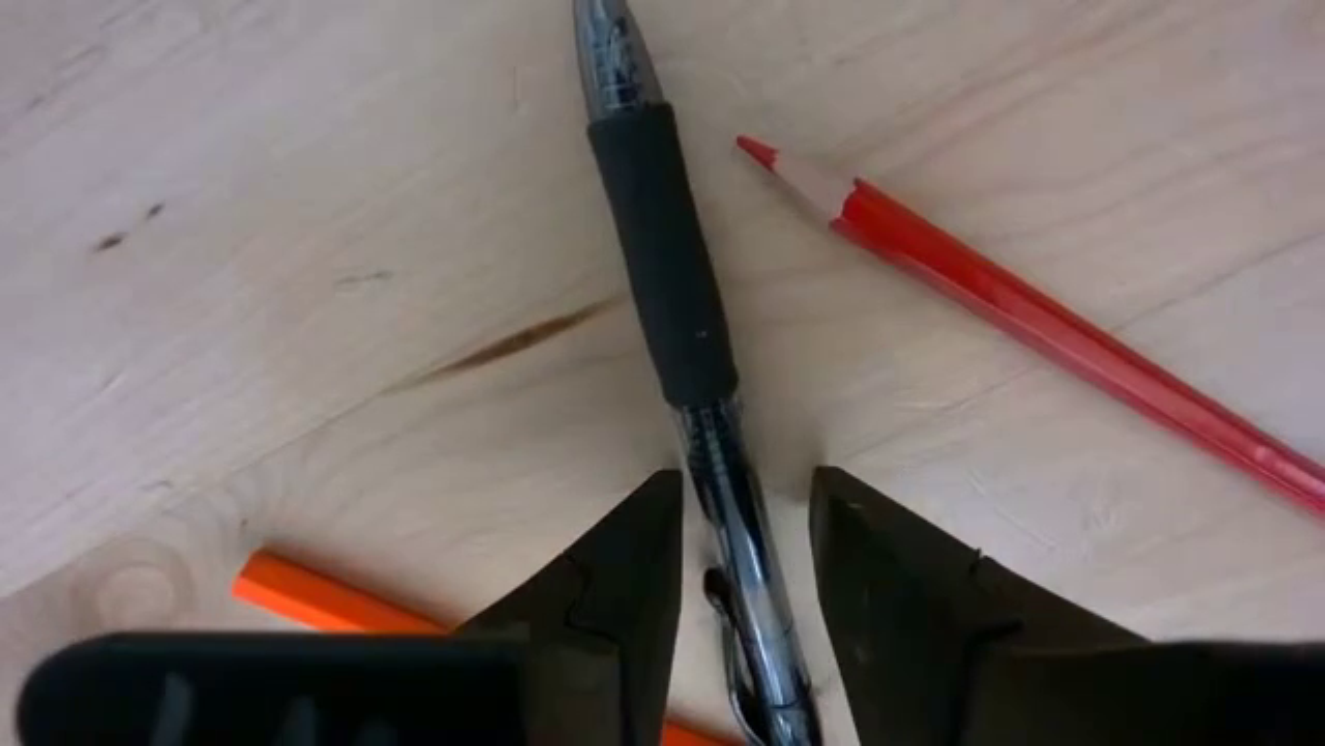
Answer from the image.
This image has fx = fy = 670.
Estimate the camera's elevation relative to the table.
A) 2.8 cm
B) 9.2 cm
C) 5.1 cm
B)

